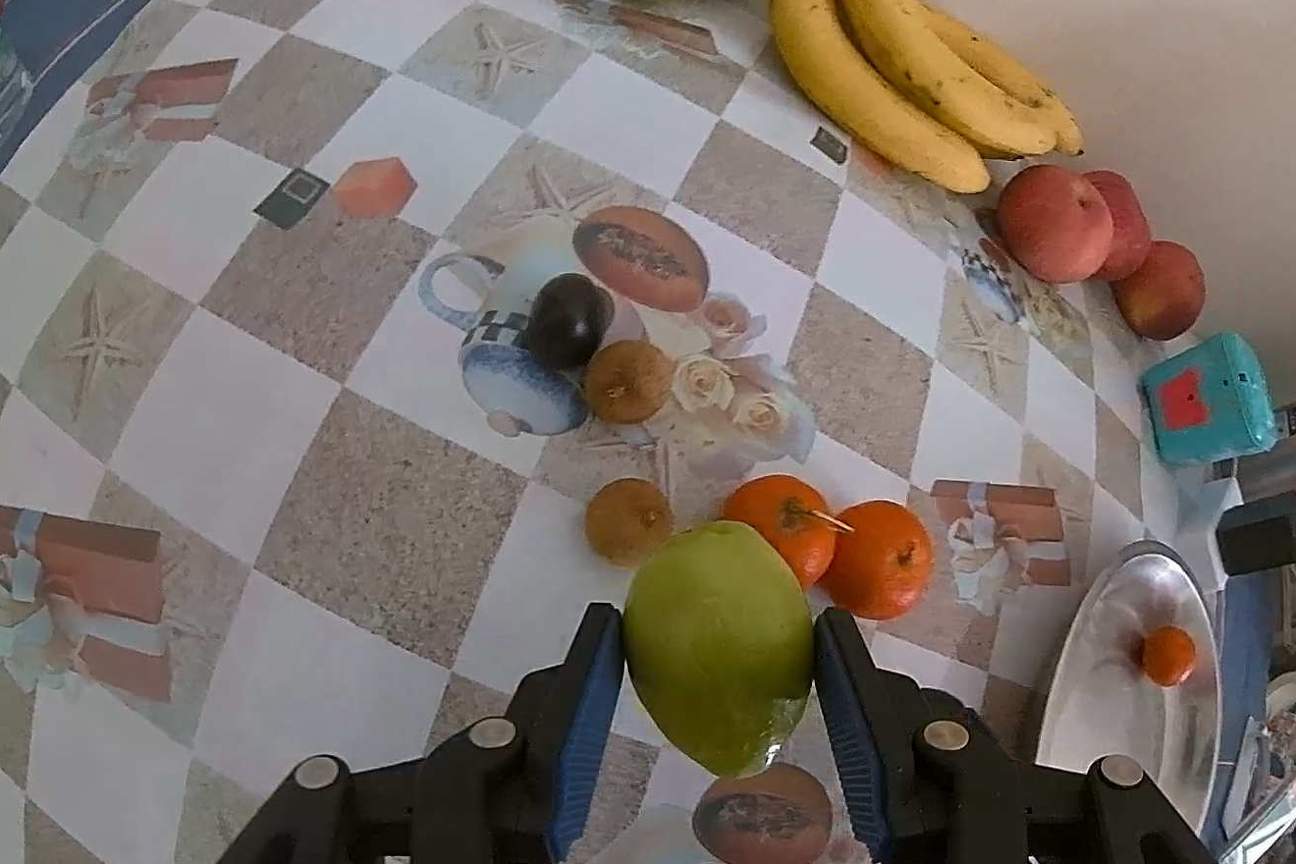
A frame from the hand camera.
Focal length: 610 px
- distance camera to the large green mango: 10.4 cm
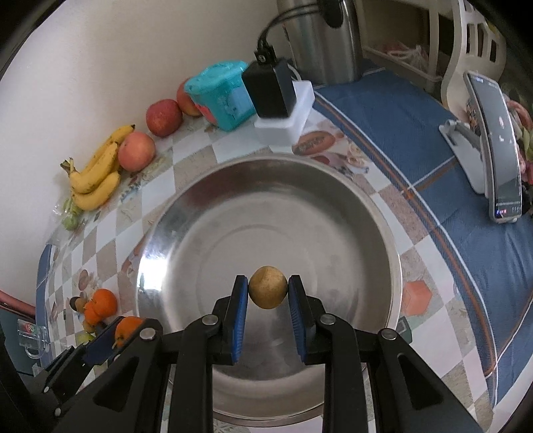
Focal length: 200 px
- distance camera to the small tan round fruit: 11.8 cm
